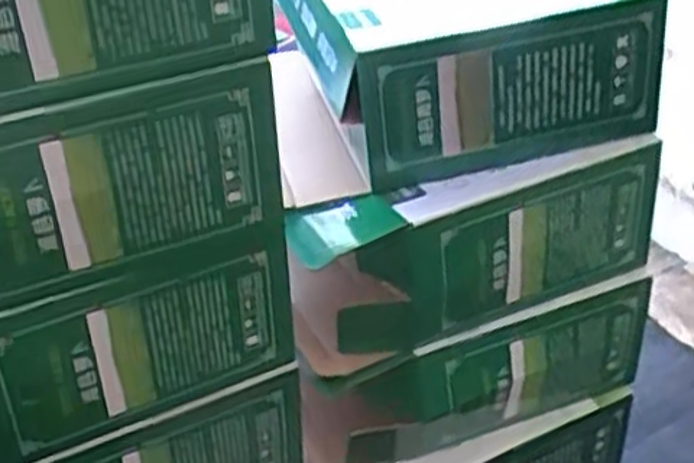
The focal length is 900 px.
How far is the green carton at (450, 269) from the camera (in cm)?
82.5
